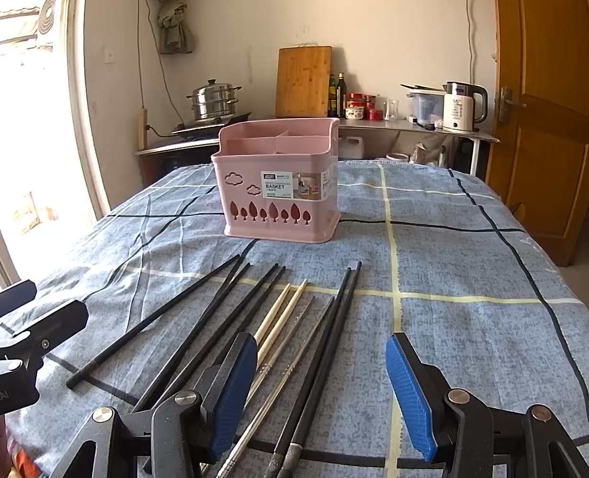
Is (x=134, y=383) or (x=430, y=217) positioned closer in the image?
(x=134, y=383)

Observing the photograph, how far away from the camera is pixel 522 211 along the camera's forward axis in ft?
4.081

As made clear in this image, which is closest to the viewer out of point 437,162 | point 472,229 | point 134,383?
point 134,383

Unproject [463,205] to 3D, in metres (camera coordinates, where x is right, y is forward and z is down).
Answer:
(0.267, 0.415, -0.058)

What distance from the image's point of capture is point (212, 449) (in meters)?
0.059

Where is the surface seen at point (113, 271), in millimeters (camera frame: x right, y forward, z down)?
(-237, 330, 36)

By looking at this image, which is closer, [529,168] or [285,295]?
[285,295]

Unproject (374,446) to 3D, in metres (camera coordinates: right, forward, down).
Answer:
(0.045, 0.136, 0.120)

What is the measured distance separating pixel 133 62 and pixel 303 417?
5.831 feet

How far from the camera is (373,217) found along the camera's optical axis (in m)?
0.401

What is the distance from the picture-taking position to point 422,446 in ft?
0.197

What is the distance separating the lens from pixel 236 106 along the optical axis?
1.692m

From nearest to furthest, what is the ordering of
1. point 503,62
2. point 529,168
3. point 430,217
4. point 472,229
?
point 472,229
point 430,217
point 503,62
point 529,168

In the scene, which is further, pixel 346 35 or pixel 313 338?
pixel 346 35

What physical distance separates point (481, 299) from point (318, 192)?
20.5 cm

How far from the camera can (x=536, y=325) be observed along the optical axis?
189 mm

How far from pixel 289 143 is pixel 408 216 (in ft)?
0.628

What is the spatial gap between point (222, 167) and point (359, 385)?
11.16 inches

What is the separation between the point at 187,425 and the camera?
6.4 centimetres

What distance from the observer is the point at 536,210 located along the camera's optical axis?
1213mm

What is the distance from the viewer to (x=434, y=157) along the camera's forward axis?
1.448 metres

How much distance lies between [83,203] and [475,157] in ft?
6.400

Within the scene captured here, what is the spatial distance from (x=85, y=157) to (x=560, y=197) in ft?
8.264
